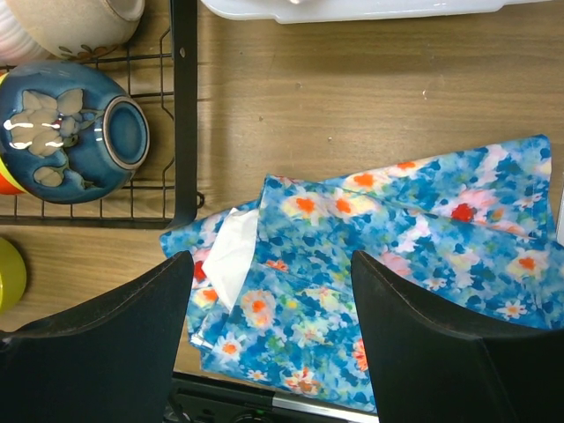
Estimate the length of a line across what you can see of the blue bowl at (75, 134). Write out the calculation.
Real span ≈ 11.2 cm
Edge pixels: (74, 63), (74, 203)
Span in the image = 203 - 63 = 140 px
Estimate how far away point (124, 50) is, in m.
0.36
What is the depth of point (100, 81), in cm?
27.6
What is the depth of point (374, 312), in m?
0.11
